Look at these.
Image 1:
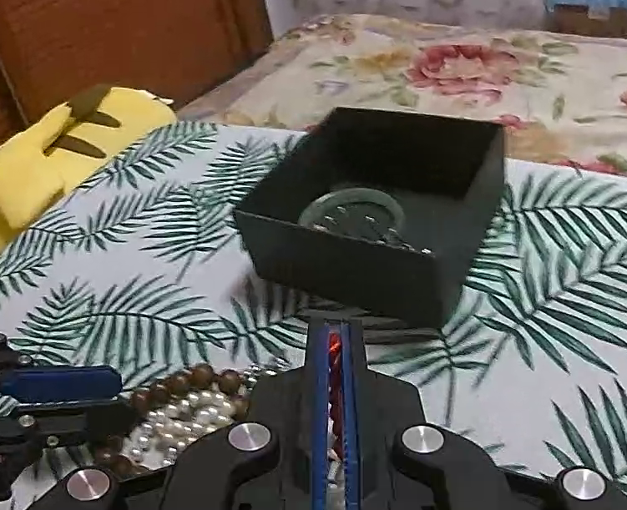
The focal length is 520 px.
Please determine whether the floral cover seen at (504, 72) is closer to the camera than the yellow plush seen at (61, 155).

No

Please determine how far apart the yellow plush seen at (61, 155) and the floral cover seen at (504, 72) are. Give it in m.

Around 0.963 metres

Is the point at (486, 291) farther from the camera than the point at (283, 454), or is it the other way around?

The point at (486, 291)

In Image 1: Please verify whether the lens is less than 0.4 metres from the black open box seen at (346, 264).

Yes

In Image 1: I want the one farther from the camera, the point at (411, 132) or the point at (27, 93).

The point at (27, 93)

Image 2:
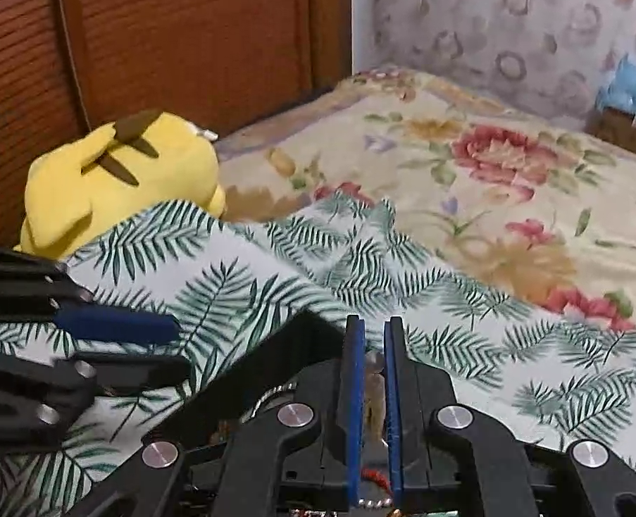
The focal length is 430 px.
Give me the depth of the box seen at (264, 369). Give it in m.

Around 0.253 metres

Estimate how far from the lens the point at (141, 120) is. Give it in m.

Around 0.694 metres

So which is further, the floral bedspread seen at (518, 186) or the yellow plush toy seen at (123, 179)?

The floral bedspread

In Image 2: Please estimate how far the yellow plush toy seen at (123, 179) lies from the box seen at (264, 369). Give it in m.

Around 0.546 metres

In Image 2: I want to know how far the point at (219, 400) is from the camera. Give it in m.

Around 0.234 metres

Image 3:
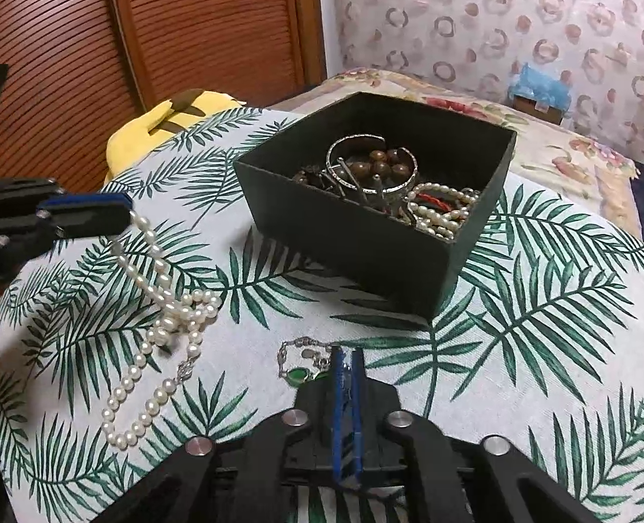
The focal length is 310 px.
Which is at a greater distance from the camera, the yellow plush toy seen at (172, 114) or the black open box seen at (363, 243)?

The yellow plush toy

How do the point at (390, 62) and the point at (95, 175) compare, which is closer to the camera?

The point at (95, 175)

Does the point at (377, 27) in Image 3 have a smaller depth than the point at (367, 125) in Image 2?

No

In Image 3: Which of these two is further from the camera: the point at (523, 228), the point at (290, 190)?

The point at (523, 228)

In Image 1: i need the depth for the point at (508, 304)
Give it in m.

Around 0.270 metres

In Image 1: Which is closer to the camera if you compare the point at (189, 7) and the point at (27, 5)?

The point at (27, 5)

